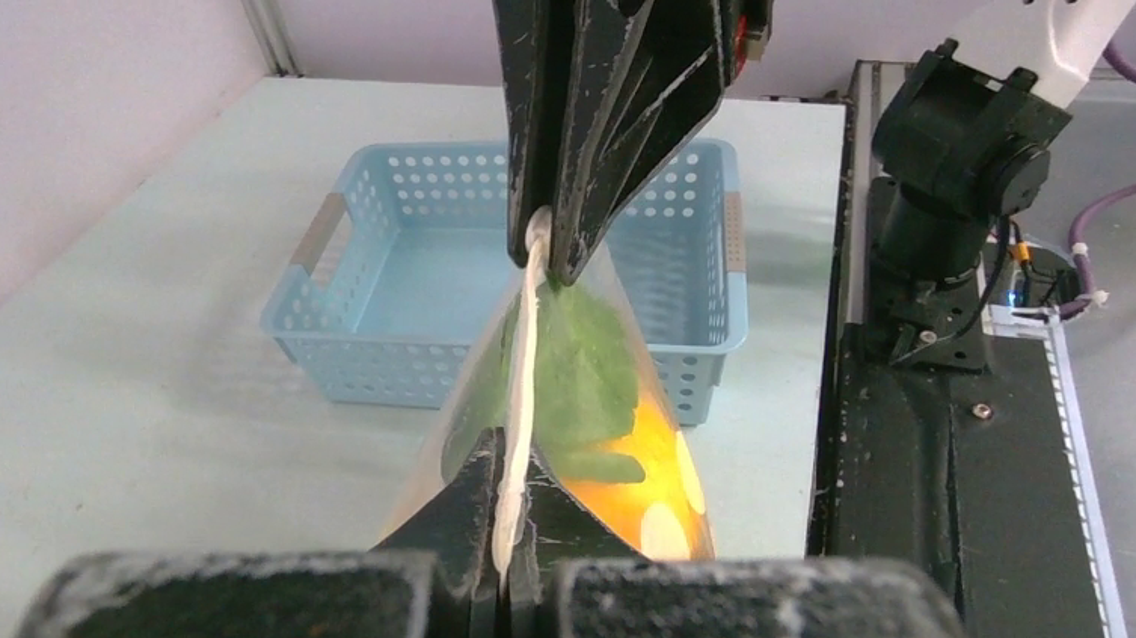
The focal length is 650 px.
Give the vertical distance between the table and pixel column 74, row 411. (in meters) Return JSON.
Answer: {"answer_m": 0.000}
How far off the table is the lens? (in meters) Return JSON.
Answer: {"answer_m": 0.352}
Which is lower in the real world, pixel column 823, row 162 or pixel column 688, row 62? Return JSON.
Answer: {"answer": "pixel column 823, row 162"}
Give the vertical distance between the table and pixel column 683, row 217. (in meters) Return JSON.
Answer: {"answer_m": 0.019}
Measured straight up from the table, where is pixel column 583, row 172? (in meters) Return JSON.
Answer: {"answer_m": 0.249}
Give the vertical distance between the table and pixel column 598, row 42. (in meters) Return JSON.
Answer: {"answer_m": 0.279}
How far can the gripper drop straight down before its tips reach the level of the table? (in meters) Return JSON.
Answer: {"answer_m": 0.227}
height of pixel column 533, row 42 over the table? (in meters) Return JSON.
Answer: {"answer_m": 0.278}
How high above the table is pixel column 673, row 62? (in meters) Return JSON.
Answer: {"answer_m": 0.260}
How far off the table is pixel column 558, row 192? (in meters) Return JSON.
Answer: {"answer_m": 0.244}
